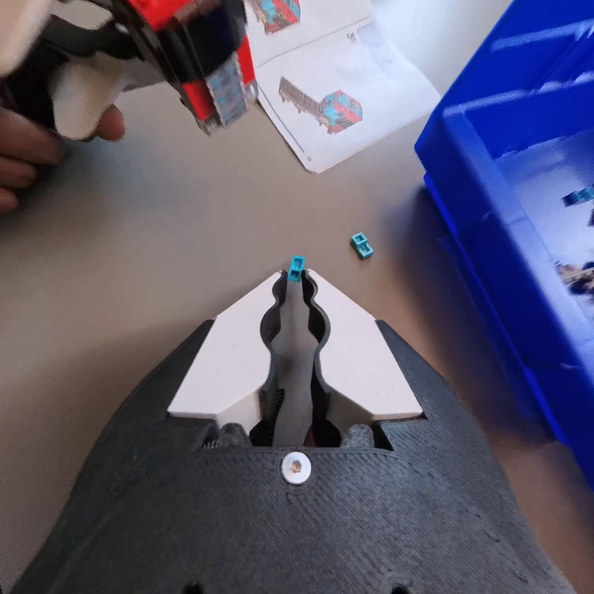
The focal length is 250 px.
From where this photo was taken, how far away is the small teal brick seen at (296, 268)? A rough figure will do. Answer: 15 cm
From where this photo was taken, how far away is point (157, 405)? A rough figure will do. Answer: 7 cm
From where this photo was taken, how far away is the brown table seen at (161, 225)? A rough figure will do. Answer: 17 cm
